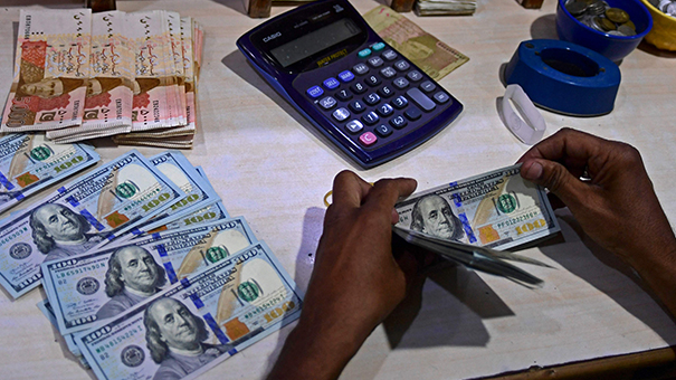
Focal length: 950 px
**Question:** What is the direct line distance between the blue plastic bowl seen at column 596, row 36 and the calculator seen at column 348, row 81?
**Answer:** ~10 inches

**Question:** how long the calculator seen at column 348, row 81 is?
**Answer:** ~7 inches

